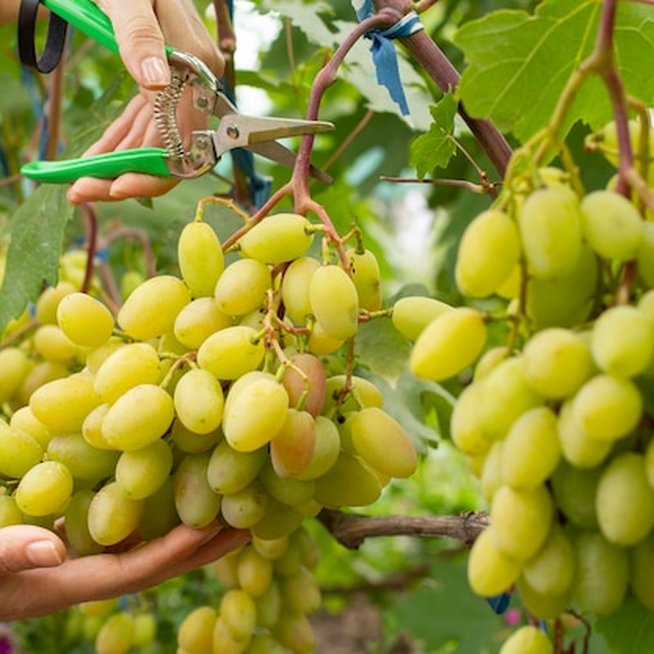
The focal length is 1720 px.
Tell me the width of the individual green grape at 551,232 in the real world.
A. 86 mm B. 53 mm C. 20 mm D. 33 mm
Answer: C.
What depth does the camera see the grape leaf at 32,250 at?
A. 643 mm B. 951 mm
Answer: B.
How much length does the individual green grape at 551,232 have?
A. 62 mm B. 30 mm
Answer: B.
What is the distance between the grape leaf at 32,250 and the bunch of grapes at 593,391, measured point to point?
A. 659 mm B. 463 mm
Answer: B.
